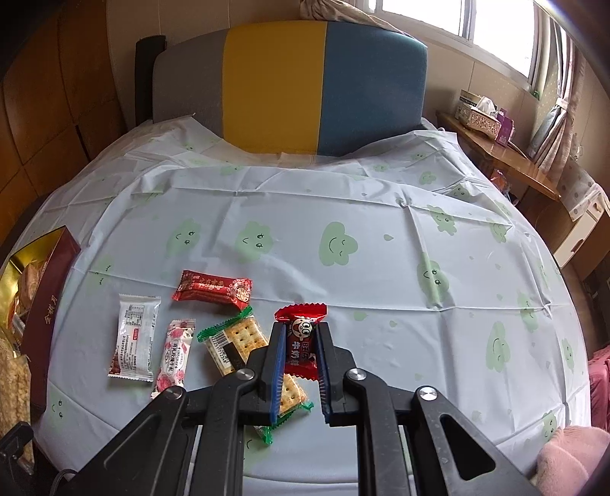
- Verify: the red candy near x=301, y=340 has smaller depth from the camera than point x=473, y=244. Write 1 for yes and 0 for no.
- 1
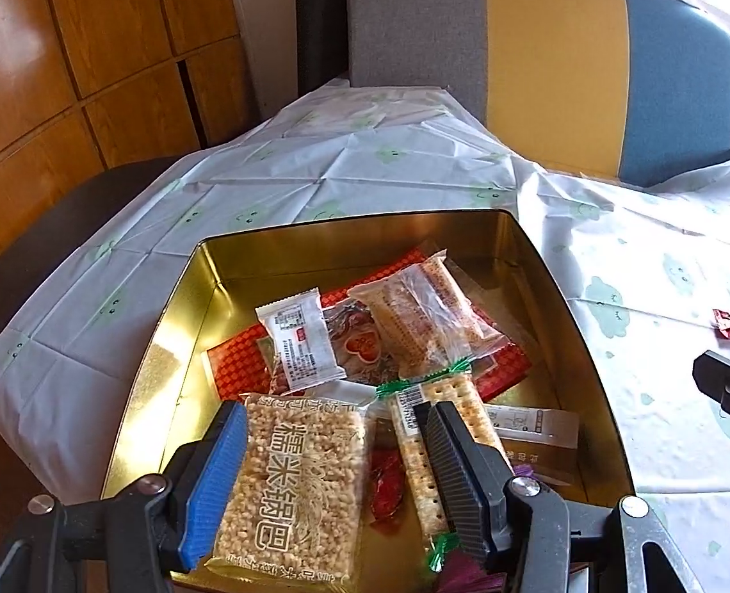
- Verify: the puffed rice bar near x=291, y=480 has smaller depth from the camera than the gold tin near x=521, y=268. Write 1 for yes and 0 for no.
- 1
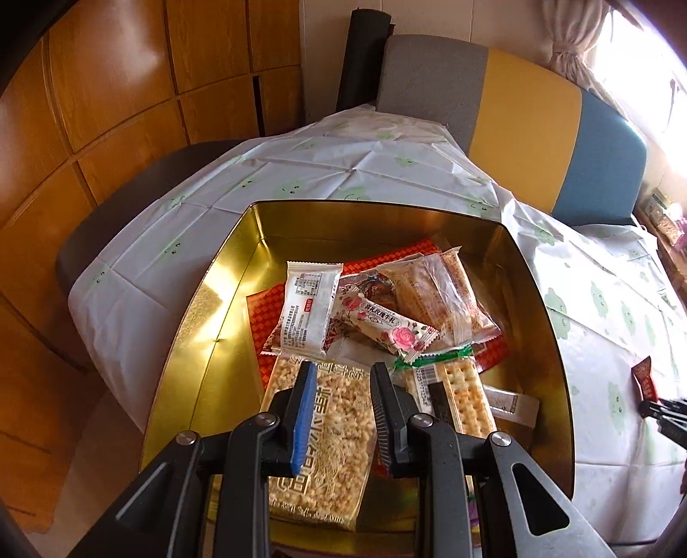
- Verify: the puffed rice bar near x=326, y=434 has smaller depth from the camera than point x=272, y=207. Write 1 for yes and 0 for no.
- 1
